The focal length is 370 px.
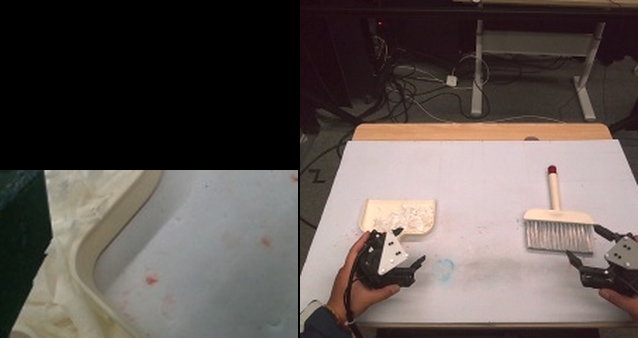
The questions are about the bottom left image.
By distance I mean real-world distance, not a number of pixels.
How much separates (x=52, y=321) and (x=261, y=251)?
0.082m

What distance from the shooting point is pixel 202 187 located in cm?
15.5

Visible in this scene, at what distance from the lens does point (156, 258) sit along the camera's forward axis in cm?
15.0

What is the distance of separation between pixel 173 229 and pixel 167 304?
0.102 feet

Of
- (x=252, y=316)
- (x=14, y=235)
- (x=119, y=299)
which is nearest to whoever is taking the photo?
(x=14, y=235)

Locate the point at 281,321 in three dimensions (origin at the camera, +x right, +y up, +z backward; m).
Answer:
(0.044, -0.022, -0.125)

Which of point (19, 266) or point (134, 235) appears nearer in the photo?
point (19, 266)

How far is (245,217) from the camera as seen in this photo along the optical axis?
143 mm

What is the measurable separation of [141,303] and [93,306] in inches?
0.71

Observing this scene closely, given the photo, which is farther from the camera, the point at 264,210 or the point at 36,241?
the point at 264,210

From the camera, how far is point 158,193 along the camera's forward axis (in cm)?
16.2

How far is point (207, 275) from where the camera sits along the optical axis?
140mm

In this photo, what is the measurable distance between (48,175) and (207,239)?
0.227ft

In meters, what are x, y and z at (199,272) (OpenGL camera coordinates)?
(0.019, -0.006, -0.141)

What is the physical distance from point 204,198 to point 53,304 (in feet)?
0.238

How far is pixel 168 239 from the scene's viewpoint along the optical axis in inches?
5.96

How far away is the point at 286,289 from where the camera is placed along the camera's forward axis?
12.8 centimetres

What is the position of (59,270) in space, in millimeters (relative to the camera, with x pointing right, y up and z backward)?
(-33, -6, -142)

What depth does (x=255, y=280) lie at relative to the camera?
0.436 ft

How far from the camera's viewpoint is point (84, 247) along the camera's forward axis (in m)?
0.144

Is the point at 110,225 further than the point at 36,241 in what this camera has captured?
Yes

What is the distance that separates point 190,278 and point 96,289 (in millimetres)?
37

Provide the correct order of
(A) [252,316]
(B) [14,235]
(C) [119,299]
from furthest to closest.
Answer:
(C) [119,299], (A) [252,316], (B) [14,235]
